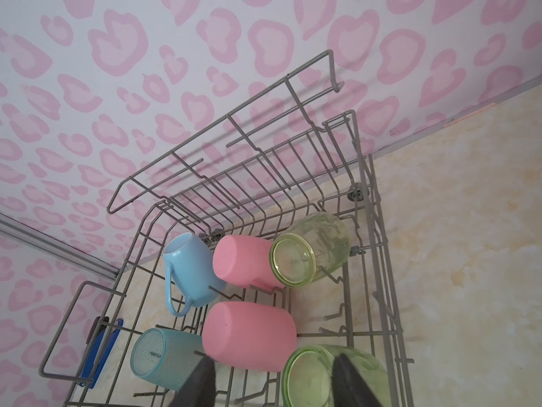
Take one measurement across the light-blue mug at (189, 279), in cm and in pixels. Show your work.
Actual size: about 11.7 cm
Edge pixels: (172, 240), (201, 306)
Size in pixels = sqrt((201 - 172)^2 + (306 - 240)^2) = 72 px
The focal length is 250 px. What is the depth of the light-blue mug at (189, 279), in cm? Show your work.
Distance from the camera = focal length * actual size / size in pixels = 250 * 11.7 / 72 = 40.6 cm
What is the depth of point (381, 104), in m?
0.438
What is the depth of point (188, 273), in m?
0.410
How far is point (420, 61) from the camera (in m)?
0.387
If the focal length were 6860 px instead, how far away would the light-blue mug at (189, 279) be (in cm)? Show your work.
Distance from the camera = focal length * actual size / size in pixels = 6860 * 11.7 / 72 = 1114.8 cm
